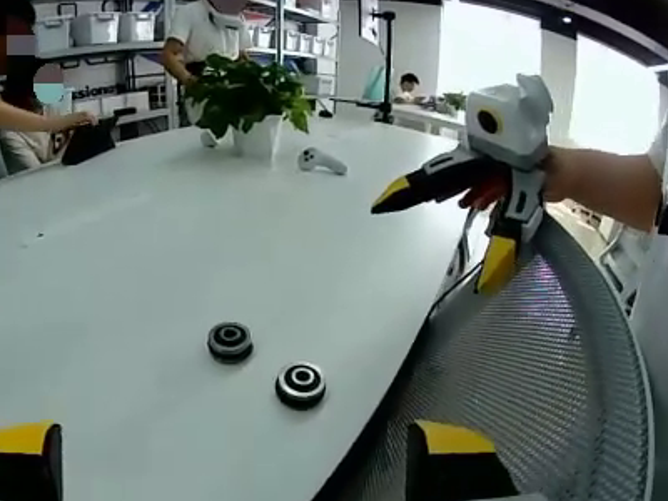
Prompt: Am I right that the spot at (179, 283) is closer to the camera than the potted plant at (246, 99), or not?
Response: Yes.

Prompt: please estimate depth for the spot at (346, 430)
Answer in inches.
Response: Approximately 10.6 in.

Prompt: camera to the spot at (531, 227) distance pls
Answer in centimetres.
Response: It's roughly 26.9 cm from the lens.

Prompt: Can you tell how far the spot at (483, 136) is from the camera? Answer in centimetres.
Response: The depth is 29.5 cm.

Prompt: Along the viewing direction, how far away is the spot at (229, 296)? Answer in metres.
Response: Approximately 0.401 m.

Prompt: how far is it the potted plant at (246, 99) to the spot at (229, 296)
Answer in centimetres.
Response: It's about 64.0 cm.

